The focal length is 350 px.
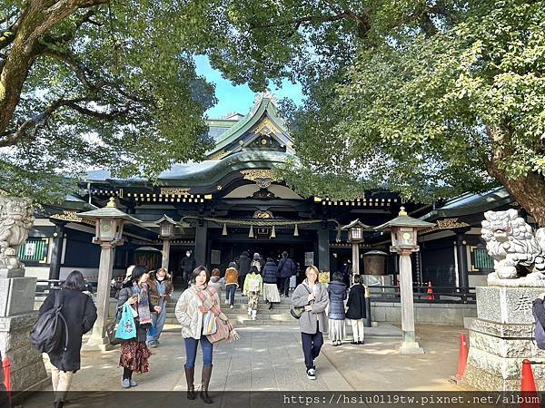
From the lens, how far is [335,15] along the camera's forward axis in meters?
9.30

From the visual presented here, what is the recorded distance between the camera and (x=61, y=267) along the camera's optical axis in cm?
1303

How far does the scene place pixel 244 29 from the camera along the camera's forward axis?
915 centimetres

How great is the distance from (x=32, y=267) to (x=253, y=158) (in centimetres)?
944

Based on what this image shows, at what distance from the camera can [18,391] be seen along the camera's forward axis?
4.29 metres

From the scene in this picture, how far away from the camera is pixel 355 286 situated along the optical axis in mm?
8773

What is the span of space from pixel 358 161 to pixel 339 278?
3771 millimetres

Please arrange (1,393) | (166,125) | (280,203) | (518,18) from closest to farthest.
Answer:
(1,393)
(518,18)
(166,125)
(280,203)

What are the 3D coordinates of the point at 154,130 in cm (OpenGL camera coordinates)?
(-329, 207, -972)

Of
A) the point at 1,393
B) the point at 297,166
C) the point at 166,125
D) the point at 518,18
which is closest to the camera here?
the point at 1,393

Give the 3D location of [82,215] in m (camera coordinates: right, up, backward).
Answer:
(-4.44, -0.26, -8.11)

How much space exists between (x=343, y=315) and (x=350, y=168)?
436 cm

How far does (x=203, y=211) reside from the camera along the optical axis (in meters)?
15.1

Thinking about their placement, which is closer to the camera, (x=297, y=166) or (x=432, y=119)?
(x=432, y=119)

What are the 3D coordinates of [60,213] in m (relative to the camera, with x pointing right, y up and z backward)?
(-7.47, -0.34, -12.26)

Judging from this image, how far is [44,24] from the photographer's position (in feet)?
18.1

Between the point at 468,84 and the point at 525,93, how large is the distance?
926 millimetres

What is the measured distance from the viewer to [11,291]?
14.6 feet

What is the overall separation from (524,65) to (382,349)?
20.3 feet

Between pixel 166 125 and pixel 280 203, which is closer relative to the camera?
pixel 166 125

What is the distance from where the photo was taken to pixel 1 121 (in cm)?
620

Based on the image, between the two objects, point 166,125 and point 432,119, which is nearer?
point 432,119

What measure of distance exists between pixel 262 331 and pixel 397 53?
7.54 metres
